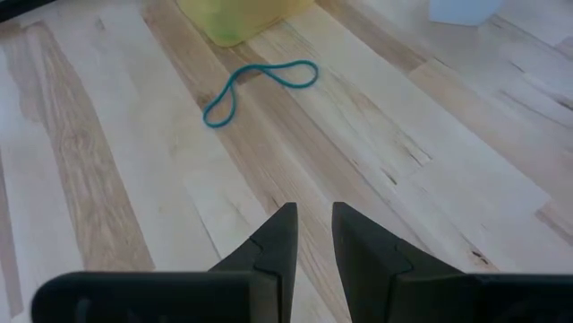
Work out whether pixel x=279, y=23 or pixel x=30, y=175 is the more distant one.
pixel x=279, y=23
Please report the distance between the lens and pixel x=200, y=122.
26.6cm
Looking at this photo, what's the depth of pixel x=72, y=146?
26.5cm
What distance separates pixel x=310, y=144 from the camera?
24.5cm
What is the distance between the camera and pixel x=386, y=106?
25.6cm
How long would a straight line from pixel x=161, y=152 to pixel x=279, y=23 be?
18.9cm
